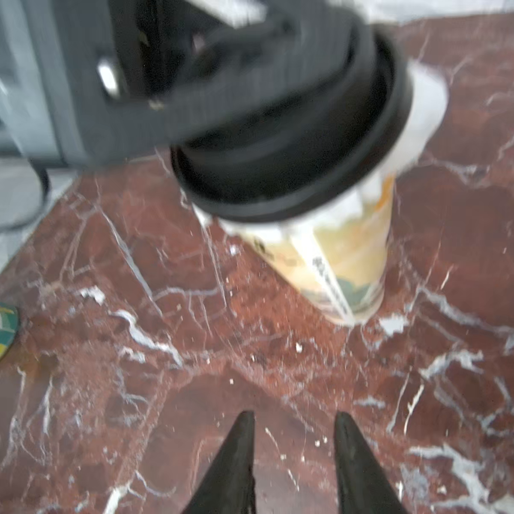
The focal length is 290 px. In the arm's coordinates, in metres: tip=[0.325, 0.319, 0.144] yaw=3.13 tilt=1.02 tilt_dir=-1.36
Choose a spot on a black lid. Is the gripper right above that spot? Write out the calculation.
Black lid: pixel (259, 172)
Where the gripper would land: (356, 431)
Offset right in the image ~ 0.004 m
Offset up in the image ~ 0.063 m
Image right, in the arm's axes = (cos(yaw), sin(yaw)) = (cos(3.13), sin(3.13)) = (-1.000, 0.012)
Image up, in the arm's axes = (-sin(yaw), cos(yaw)) = (-0.012, -1.000)
Move = offset right * image right + offset up * image up = 0.004 * (-1.000, 0.012) + 0.063 * (-0.012, -1.000) = (-0.005, -0.063) m
Goal = tip + move = (0.325, 0.319) + (-0.005, -0.063) = (0.320, 0.256) m
Distance to move = sqrt((-0.005)**2 + (-0.063)**2) = 0.063 m
Lined up (within 0.02 m)? 0.063 >= 0.02, so no
